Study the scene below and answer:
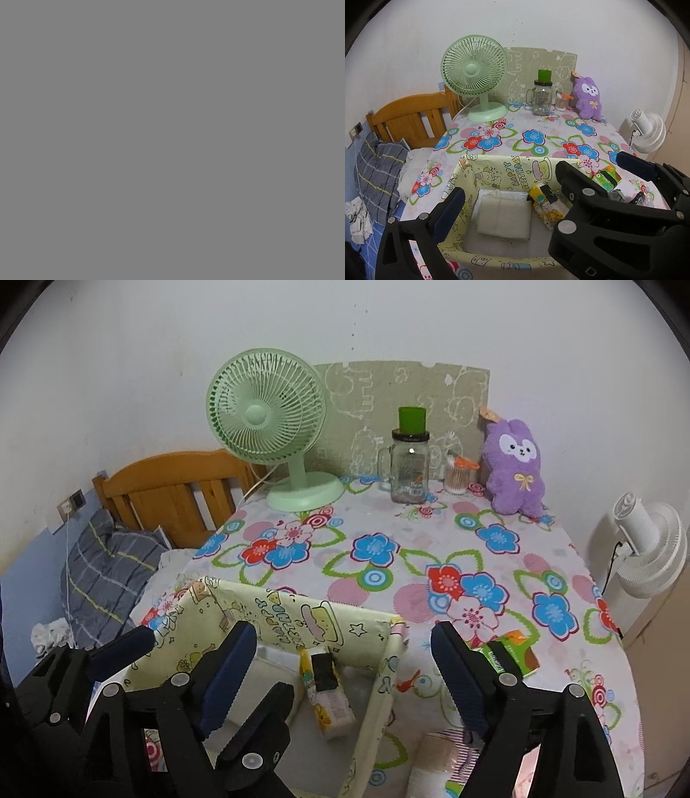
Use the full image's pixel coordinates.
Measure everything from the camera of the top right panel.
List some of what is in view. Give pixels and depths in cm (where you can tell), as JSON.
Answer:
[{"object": "black band", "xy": [549, 193]}, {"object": "white fan", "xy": [647, 131]}, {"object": "green lid", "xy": [545, 76], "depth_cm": 43.3}, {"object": "small cotton-swab cup", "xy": [561, 101], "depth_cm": 54.6}, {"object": "white tissue pack", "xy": [503, 216], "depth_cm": 18.8}, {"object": "green tissue pack", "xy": [606, 178], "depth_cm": 25.3}]

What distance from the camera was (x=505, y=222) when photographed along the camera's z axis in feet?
0.60

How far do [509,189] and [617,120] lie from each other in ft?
2.82

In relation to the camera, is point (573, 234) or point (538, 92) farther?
point (538, 92)

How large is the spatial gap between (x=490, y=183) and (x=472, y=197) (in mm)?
42

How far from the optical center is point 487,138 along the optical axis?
40.6 centimetres

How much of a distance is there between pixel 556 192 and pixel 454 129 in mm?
417

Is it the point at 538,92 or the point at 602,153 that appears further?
the point at 538,92

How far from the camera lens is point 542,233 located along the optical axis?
18.9 cm

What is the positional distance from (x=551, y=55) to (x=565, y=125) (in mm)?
337

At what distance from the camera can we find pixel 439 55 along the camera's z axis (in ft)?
1.39

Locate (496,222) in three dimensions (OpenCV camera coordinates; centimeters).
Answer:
(-3.4, 11.1, 18.2)

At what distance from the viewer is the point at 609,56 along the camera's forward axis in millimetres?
439

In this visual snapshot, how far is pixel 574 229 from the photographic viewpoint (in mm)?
44

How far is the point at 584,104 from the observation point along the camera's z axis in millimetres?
503

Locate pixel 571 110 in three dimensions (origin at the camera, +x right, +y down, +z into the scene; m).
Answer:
(0.252, -0.193, 0.587)

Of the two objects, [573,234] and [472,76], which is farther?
[472,76]

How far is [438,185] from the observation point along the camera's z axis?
0.26 meters
